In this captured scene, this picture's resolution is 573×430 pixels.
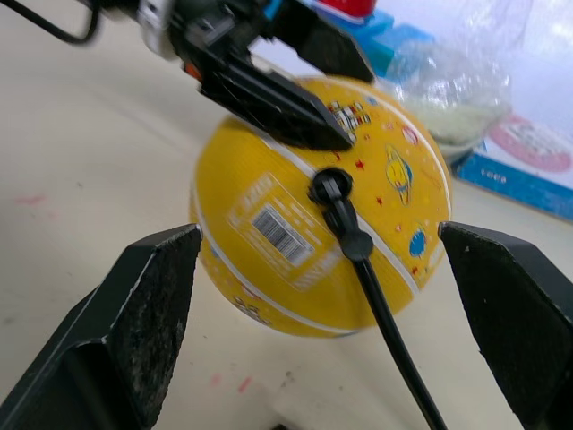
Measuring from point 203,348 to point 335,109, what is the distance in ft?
0.580

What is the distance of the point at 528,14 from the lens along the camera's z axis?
0.508 m

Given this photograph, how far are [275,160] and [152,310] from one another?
0.114 m

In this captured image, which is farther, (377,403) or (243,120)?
(377,403)

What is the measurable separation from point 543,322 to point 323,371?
20.8 cm

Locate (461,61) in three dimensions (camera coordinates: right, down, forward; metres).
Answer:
(0.205, -0.177, 0.410)

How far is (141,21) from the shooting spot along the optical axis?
0.171 meters

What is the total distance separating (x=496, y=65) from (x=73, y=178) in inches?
18.69

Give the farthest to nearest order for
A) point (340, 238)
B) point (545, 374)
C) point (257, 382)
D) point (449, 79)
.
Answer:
point (449, 79)
point (257, 382)
point (340, 238)
point (545, 374)

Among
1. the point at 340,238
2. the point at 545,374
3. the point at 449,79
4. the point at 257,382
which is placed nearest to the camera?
the point at 545,374

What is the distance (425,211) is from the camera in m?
0.181

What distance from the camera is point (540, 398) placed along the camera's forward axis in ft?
0.216

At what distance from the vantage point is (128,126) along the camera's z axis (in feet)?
1.205

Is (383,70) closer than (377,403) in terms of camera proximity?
No

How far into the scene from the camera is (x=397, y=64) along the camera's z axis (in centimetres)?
43.3

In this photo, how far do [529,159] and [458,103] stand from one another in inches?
5.15

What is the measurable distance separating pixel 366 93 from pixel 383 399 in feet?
0.669

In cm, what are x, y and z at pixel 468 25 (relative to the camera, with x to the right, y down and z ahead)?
(26.8, -27.6, 51.5)

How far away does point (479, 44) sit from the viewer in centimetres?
50.8

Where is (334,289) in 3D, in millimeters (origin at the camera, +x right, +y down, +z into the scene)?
(23, 38, 174)

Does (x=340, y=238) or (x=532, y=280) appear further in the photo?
(x=340, y=238)

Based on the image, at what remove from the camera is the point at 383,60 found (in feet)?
1.486

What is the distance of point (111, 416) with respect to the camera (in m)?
0.061
